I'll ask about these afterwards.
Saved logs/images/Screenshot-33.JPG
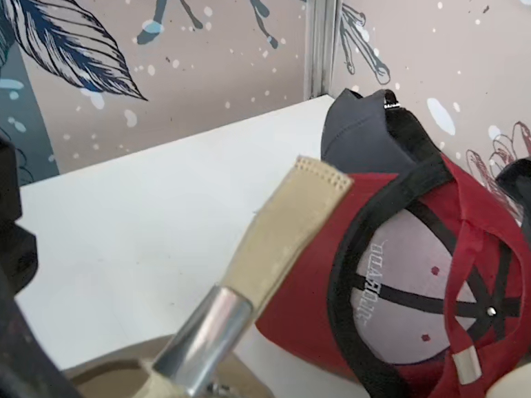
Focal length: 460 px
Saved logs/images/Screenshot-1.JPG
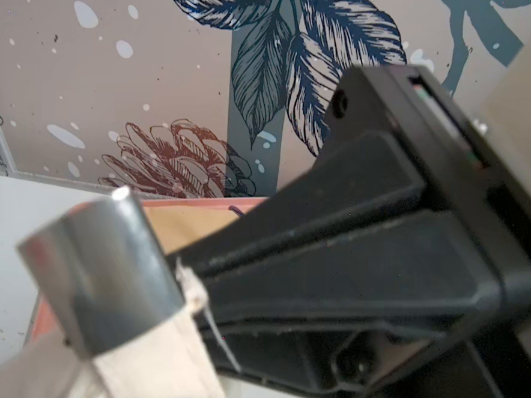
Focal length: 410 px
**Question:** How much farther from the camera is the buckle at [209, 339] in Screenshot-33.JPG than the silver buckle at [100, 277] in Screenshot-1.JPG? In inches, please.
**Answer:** 1.2

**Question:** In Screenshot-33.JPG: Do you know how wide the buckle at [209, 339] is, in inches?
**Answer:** 0.4

